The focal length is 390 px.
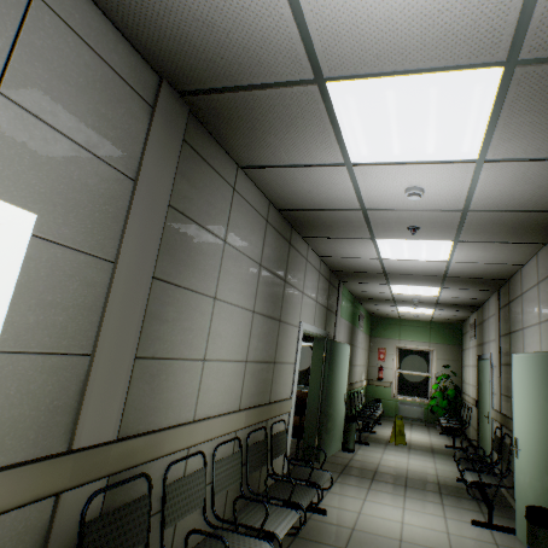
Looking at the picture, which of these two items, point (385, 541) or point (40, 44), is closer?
point (40, 44)

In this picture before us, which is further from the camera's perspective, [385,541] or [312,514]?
[312,514]

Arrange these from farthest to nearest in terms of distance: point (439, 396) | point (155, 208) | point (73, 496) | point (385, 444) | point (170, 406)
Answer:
point (439, 396) → point (385, 444) → point (170, 406) → point (155, 208) → point (73, 496)

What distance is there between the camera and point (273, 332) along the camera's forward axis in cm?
453

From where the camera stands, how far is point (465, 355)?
11.5 meters

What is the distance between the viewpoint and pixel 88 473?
6.83ft

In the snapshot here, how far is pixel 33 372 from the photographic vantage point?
1810 mm

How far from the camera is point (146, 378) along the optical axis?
8.25ft

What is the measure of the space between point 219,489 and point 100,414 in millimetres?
1580

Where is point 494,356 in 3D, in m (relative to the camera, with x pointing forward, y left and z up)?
(7.11, -4.19, -1.55)

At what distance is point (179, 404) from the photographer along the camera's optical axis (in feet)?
9.40

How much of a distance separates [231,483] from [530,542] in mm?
2676

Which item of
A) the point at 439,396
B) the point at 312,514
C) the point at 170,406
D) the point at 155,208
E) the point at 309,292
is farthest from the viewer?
the point at 439,396

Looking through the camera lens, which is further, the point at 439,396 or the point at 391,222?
the point at 439,396

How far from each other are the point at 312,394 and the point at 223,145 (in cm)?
499

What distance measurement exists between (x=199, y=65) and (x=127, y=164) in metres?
0.71

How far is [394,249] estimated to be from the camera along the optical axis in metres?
5.23

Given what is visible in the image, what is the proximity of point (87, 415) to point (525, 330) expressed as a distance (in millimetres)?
5270

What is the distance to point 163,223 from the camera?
8.19ft

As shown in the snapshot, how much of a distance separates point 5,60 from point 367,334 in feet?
40.3

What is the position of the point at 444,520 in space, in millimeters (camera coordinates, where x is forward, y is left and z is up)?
(4735, -2094, -2986)

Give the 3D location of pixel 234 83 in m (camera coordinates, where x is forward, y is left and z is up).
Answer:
(2.32, 0.23, 1.17)

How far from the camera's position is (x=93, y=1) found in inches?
75.1
